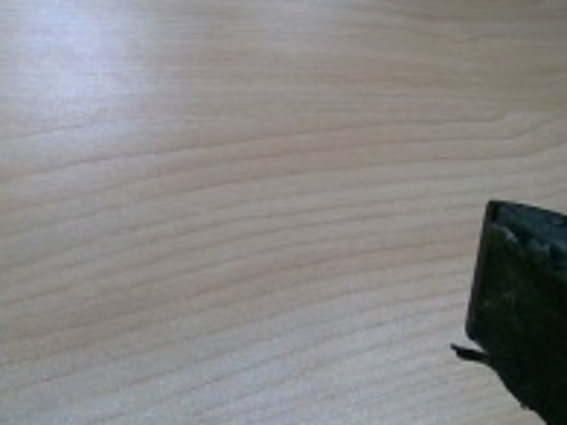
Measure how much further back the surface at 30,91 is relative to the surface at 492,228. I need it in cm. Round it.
7 centimeters more distance.
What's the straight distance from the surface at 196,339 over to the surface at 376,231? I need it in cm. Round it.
Straight line: 7 centimeters.
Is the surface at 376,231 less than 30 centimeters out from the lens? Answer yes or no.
Yes.
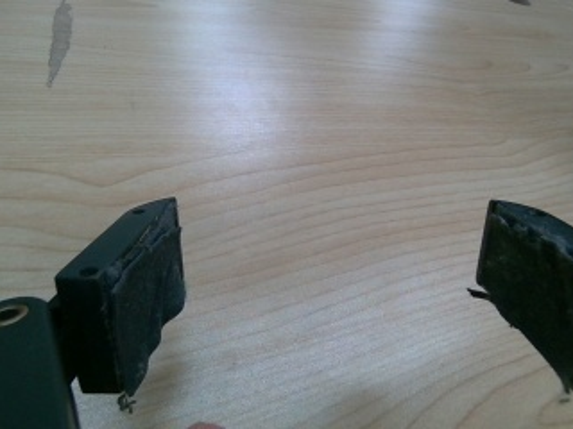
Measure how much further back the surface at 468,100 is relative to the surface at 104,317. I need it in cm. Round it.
19 centimeters more distance.
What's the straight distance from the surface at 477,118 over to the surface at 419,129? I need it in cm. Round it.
Straight line: 5 centimeters.
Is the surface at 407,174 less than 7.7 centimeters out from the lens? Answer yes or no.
No.
